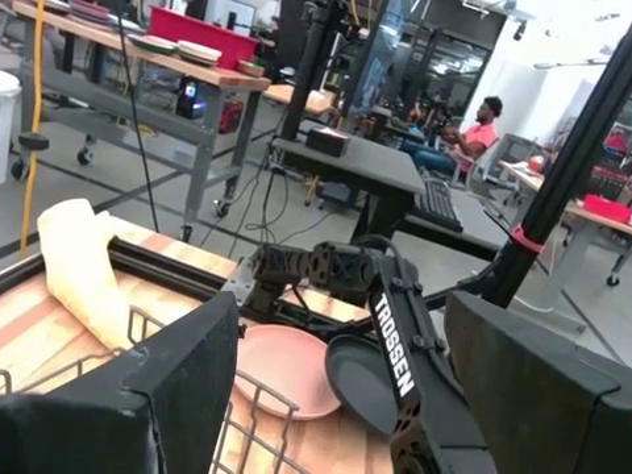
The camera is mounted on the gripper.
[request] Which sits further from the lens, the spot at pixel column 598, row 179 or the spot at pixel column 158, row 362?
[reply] It's the spot at pixel column 598, row 179.
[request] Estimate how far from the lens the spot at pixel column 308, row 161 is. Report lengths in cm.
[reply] Roughly 127cm from the viewpoint.
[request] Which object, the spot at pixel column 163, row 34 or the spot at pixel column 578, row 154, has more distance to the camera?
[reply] That's the spot at pixel column 163, row 34.
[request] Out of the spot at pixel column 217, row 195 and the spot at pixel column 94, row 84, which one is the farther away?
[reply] The farther one is the spot at pixel column 217, row 195.
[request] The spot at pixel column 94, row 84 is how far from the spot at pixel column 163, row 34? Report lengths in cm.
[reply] Around 55cm, point to point.
